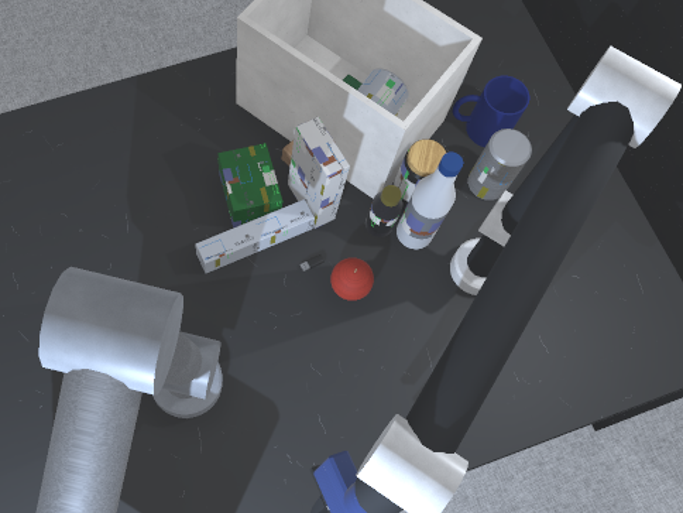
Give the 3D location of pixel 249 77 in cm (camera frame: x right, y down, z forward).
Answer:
(-15.0, -28.7, 125.2)

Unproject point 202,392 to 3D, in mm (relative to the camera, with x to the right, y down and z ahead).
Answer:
(-184, 179, 1005)

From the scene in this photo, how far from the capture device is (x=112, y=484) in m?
0.579

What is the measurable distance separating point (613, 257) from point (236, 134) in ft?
2.147

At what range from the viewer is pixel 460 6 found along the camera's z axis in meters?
1.483

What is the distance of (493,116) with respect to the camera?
50.94 inches

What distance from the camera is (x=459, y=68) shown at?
117.3 cm

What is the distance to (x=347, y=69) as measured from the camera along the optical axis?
4.578ft

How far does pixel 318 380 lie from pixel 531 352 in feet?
1.107

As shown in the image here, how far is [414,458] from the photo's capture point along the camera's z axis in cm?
65.1

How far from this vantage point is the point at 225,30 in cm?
221.9

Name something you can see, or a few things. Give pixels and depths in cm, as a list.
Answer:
- box (318, 170): 113.2 cm
- mug (487, 118): 130.5 cm
- can (500, 164): 122.8 cm

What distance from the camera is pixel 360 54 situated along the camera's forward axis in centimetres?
136.4
